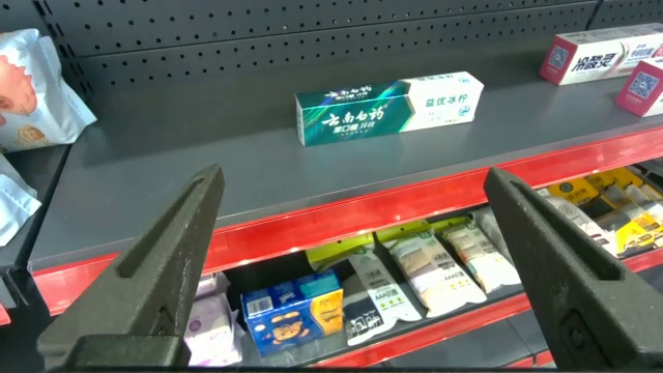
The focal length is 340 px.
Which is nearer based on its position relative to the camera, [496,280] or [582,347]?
[582,347]

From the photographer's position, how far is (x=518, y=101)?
1.535ft

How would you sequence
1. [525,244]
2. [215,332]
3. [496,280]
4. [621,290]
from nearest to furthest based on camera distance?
[621,290] < [525,244] < [215,332] < [496,280]

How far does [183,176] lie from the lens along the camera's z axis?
1.153ft

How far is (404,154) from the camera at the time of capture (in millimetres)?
374

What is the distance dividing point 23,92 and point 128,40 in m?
0.157

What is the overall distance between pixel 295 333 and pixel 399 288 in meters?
0.225

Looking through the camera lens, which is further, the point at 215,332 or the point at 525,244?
the point at 215,332

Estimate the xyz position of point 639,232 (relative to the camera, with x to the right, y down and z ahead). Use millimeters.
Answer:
(711, 99, 800)

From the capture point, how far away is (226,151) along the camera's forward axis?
38.3 centimetres

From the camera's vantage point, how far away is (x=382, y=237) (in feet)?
2.610

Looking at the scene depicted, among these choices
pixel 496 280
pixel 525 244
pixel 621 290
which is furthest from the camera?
pixel 496 280

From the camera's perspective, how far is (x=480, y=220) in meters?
0.825

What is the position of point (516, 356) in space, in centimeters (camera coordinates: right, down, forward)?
(54.2, 50.0, 101.8)

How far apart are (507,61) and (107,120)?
2.006 feet

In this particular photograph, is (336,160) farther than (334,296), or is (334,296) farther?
(334,296)

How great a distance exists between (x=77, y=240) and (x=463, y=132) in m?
0.411

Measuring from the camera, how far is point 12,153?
0.384m

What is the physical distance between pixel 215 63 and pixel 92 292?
1.654 ft

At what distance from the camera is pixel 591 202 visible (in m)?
0.856

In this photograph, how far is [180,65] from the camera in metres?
0.500

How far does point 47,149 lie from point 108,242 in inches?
7.75

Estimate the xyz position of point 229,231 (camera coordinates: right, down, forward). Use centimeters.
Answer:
(-9.6, 3.7, 30.6)
